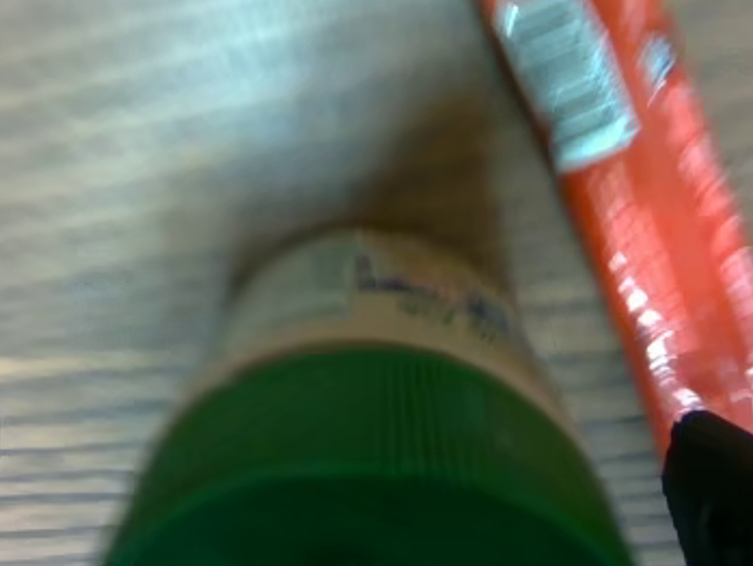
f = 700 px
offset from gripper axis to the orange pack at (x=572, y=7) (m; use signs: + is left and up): -0.04, 0.05
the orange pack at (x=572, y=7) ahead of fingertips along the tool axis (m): 0.06
